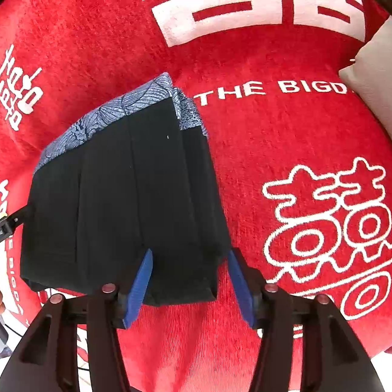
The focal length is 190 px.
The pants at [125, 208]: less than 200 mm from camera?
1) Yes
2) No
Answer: 1
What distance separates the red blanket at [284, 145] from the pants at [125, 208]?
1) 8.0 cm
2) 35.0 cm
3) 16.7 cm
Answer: 3
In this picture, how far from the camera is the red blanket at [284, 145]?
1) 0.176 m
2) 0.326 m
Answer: 1
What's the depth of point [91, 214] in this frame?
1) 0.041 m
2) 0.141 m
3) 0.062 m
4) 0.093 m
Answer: 2
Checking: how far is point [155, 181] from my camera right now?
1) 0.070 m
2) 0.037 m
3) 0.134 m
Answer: 3
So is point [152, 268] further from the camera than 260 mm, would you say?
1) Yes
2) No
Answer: 2
